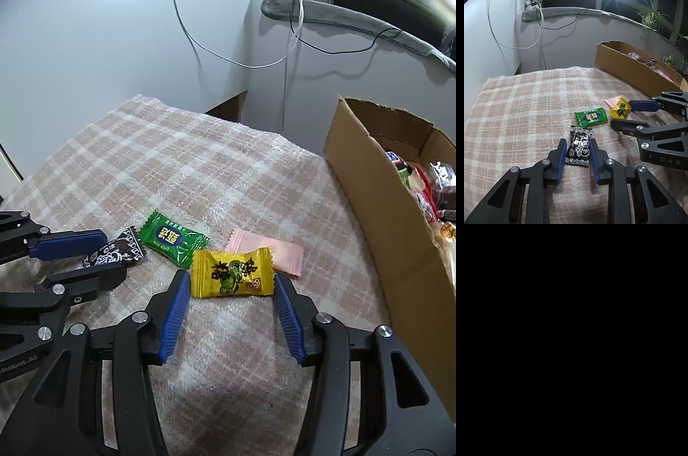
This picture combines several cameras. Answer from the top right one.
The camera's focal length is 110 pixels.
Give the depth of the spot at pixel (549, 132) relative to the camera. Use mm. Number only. 132
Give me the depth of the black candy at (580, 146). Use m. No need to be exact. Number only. 0.12
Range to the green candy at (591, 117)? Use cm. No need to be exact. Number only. 15
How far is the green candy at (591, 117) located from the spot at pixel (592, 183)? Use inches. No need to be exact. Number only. 3
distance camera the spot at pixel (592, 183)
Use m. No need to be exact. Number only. 0.09
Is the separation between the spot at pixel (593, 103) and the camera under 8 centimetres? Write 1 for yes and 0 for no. 0
